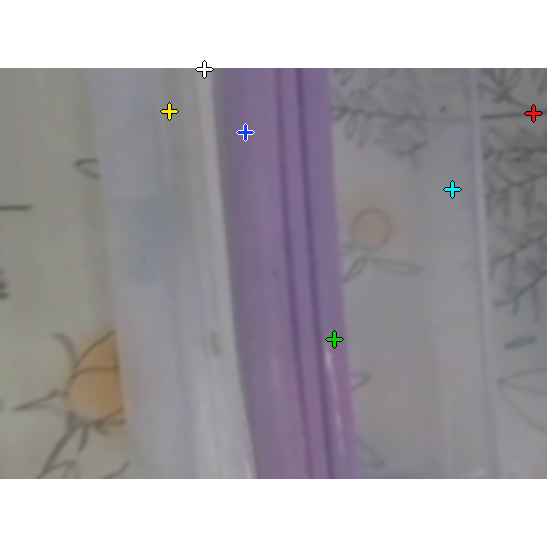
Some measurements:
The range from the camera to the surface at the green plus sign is 0.153m.
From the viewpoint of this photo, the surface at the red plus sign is 0.175m away.
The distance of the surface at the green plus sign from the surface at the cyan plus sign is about 0.041m.
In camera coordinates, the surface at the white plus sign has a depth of 0.150m.
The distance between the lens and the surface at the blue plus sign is 0.148m.
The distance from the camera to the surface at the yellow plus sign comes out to 0.146m.
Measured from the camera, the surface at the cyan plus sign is 0.168m away.
